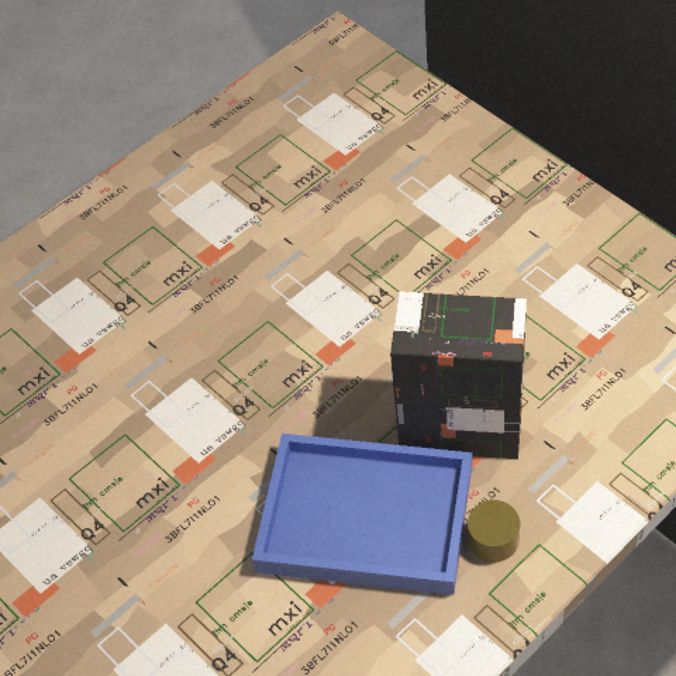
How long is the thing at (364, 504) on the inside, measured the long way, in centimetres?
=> 13.5
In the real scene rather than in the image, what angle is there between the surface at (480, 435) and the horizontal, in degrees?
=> 90
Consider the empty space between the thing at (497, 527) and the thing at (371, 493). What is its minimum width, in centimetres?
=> 0.4
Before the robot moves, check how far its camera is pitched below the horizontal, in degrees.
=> 54
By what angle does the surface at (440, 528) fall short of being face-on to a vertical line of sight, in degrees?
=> 0
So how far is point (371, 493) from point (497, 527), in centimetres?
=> 10.6
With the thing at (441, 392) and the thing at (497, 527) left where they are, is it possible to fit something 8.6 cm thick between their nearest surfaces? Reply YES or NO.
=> NO
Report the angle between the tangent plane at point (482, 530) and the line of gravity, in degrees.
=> 90
